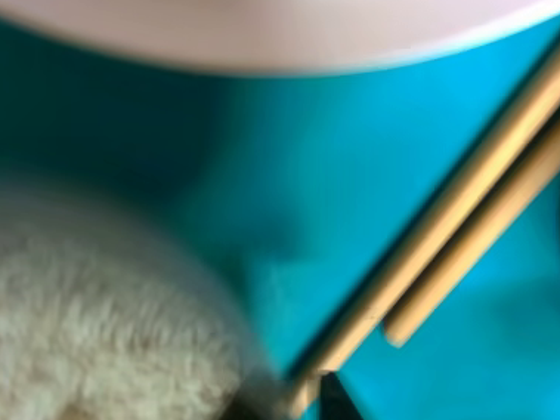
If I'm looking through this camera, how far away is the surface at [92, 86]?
~91 mm.
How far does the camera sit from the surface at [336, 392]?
~80 mm.
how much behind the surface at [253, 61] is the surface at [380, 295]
~42 mm.
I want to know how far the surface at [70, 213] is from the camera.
~100 mm.
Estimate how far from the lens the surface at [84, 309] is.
~103 mm.
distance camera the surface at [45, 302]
~102 mm.
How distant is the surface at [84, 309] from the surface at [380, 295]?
~67 mm.
